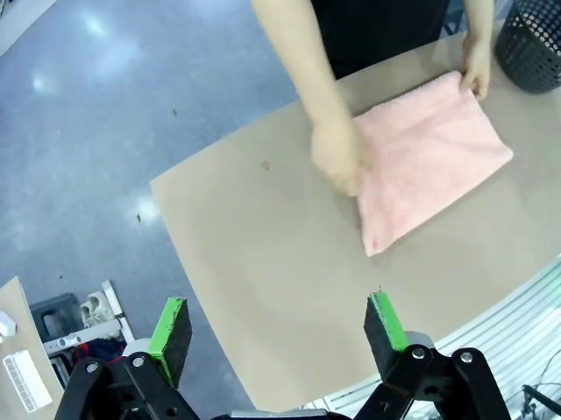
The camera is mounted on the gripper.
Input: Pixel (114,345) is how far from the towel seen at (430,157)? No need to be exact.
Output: 1.78 meters
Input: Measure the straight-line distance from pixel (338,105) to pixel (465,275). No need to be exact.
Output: 0.44 meters
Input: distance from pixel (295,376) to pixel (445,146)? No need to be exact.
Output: 0.58 meters
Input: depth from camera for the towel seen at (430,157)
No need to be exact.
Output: 0.60 meters
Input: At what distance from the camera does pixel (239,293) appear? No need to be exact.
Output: 0.65 meters
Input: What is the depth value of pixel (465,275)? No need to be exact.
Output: 0.58 meters
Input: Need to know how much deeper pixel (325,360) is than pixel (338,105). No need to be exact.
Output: 0.14 meters
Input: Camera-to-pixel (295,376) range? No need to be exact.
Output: 0.62 meters
